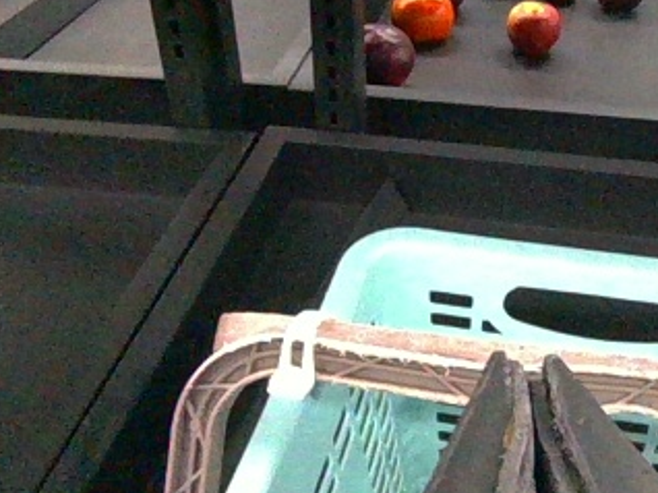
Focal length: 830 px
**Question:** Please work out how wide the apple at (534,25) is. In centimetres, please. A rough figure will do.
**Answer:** 7 cm

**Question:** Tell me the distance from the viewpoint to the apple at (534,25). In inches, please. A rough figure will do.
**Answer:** Somewhere near 44 in.

